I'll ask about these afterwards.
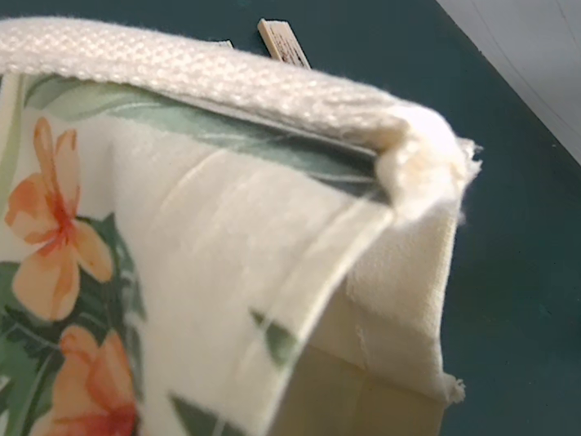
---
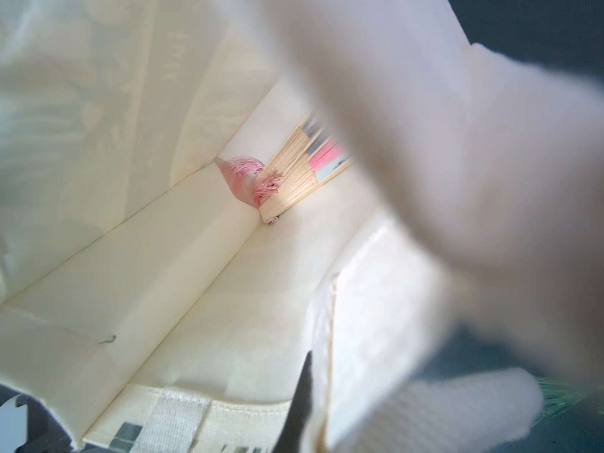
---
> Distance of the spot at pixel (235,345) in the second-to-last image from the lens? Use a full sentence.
The camera is 0.078 m from the spot at pixel (235,345) in the second-to-last image.
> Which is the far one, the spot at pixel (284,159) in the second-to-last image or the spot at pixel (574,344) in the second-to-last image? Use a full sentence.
The spot at pixel (574,344) in the second-to-last image lies farther out.
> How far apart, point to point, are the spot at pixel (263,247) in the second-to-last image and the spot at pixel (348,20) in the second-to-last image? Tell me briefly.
My estimate is 0.596 m.
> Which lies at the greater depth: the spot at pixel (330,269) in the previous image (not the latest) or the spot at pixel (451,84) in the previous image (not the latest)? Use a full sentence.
I'd go with the spot at pixel (451,84) in the previous image (not the latest).
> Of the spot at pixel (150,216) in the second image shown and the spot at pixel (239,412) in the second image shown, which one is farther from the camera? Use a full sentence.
That would be the spot at pixel (150,216) in the second image shown.
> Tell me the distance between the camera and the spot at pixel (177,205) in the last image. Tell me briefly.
It's roughly 0.251 m from the lens.
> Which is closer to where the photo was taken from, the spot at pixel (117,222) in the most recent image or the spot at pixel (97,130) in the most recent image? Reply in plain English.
The spot at pixel (97,130) in the most recent image, by the look of it.
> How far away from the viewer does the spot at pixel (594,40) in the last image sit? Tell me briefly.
Around 0.220 m.
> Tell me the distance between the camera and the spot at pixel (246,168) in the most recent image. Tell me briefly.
Roughly 0.295 m from the viewpoint.
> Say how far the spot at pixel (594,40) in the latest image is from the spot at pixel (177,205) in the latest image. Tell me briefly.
Estimated: 0.417 m.
